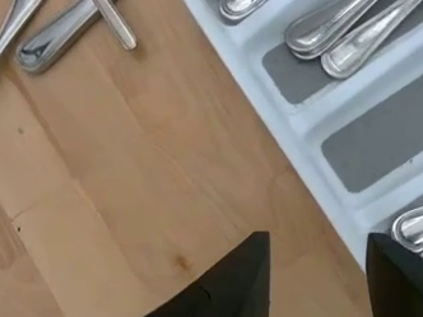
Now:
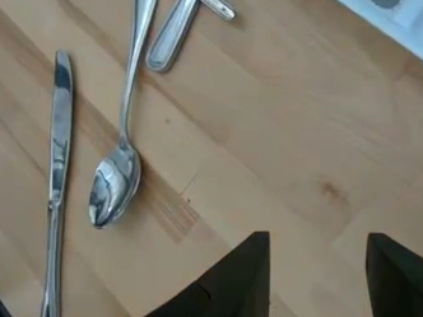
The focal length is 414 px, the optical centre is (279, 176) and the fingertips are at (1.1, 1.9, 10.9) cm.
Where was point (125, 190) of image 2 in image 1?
out of view
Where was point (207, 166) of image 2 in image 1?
[53, 197]
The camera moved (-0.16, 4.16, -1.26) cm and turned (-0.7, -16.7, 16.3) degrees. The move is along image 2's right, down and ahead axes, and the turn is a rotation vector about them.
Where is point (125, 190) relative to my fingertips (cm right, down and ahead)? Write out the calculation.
Same point in image 1: out of view, so can't triangulate
Depth by eye ≈ 28.1 cm
Right of the camera = (x − centre x) × depth / focal length = (125 − 279) × 28.1 / 414 = -10.5 cm
Down from the camera = (y − centre y) × depth / focal length = (190 − 176) × 28.1 / 414 = 1.0 cm
From the fingertips = (right, down, depth) − fingertips = (-10.5, 1.0, 28.1) − (1.1, 1.9, 10.9) = (-11.6, -0.9, 17.2) cm
Between the fingers? no
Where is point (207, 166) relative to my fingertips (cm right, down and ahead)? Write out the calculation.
Same point in image 1: (53, 197)
Lens distortion: small
With the camera's turn undone = (53, 197) rotated by (0.7, 16.7, -16.3) degrees = (203, 230)
Shift in y = 230 − 166 = 64 px
Pixels from centre = 230 − 176 = 54 px
Depth = (focal length × move down − pixels from centre × move ahead) / shift = (414 × 4.16 − 54 × (-1.26)) / 64 = (1722.24 − (-68.04)) / 64 = 1790.28 / 64 = 28.0 cm
Right of the camera = (x − centre x) × depth / focal length = (207 − 279) × 28.0 / 414 = -4.9 cm
Down from the camera = (y − centre y) × depth / focal length = (166 − 176) × 28.0 / 414 = -0.7 cm
From the fingertips = (right, down, depth) − fingertips = (-4.9, -0.7, 28.0) − (1.1, 1.9, 10.9) = (-6.0, -2.6, 17.1) cm
Between the fingers? no
